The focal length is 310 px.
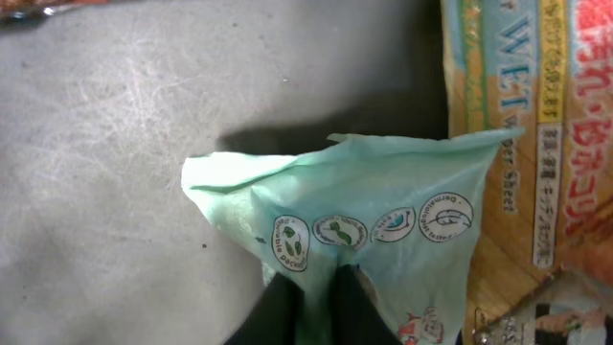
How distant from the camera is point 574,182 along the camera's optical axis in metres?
0.08

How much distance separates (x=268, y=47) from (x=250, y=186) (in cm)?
3.7

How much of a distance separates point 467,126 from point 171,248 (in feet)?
0.30

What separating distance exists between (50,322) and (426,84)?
5.39 inches

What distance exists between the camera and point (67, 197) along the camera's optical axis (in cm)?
8.5

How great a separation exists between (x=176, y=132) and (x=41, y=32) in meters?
0.04

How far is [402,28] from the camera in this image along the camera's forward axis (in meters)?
0.08

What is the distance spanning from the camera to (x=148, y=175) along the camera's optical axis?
0.283 feet

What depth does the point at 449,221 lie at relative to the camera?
0.09 m

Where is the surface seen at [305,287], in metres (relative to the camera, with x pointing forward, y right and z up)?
(0.078, -0.001, -0.029)

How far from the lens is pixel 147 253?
0.09m

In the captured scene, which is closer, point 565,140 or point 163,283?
point 565,140

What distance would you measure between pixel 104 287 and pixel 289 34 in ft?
0.31

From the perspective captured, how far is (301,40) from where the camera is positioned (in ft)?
0.26

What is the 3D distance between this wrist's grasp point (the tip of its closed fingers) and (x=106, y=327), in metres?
0.07

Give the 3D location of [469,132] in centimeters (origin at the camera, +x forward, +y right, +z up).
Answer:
(8.4, 4.4, 1.1)

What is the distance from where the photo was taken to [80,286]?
95 millimetres

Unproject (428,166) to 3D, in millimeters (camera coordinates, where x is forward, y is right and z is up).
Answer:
(83, 32, 2)

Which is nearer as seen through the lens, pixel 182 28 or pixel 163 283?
pixel 182 28

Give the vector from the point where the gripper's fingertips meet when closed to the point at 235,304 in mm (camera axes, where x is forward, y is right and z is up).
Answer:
(8, -24, -10)

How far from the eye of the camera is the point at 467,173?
0.08 m

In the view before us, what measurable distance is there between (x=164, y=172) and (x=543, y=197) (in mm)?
103

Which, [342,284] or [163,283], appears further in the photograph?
[163,283]

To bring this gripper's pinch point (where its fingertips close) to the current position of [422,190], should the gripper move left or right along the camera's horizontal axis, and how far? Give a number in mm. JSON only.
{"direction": "right", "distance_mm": 31}
